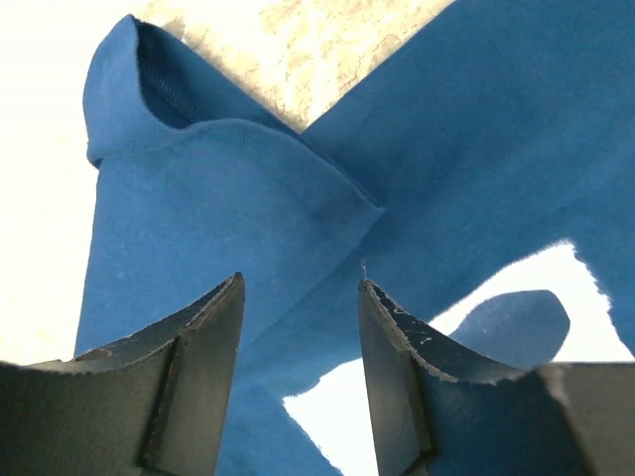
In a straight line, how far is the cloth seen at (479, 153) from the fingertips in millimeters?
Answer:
The straight-line distance between the gripper tips and the cloth is 112 mm.
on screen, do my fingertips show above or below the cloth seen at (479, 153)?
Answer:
In the photo, the fingertips are below the cloth seen at (479, 153).
